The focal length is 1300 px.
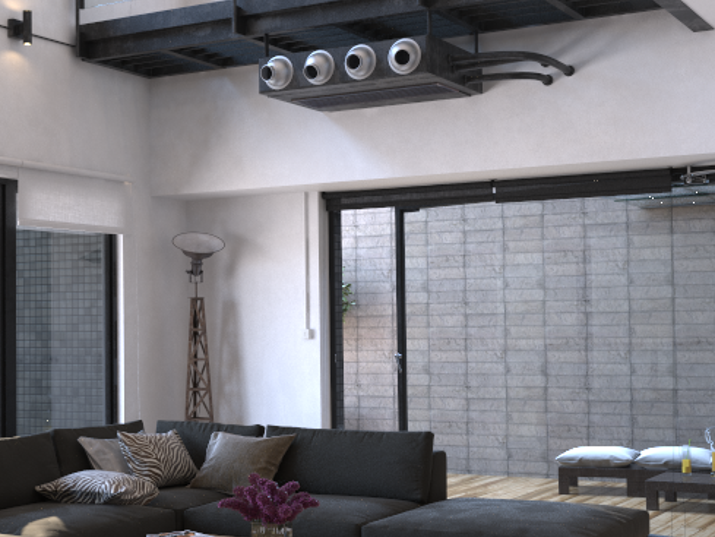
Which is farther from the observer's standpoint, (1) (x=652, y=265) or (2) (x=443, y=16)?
(1) (x=652, y=265)

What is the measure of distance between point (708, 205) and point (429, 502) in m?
2.27

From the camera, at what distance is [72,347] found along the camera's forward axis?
24.7 ft

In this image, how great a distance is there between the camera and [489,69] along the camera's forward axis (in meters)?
7.13

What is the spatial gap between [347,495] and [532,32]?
8.65ft

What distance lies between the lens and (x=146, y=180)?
26.6 feet

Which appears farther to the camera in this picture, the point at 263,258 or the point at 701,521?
the point at 263,258

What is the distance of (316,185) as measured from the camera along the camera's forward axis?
768cm

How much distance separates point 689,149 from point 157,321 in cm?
342

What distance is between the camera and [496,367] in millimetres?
8159

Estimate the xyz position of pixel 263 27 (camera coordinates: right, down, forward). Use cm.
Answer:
(-51, -130, 699)

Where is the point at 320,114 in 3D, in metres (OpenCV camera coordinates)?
(-0.22, -0.90, 7.59)

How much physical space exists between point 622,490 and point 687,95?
231 centimetres

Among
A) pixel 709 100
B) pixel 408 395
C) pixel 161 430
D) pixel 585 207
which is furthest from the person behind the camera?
pixel 408 395

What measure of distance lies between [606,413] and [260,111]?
2.68 metres

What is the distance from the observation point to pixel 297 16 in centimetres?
690

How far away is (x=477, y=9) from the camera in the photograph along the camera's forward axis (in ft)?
22.3

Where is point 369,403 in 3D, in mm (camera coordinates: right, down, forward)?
(98, 1178, 11392)

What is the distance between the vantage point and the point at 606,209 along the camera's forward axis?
7.64 meters

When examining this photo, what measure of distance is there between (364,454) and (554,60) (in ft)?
7.26

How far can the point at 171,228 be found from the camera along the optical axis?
8.33 m

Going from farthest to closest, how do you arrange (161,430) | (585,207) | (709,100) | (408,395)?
1. (408,395)
2. (585,207)
3. (161,430)
4. (709,100)
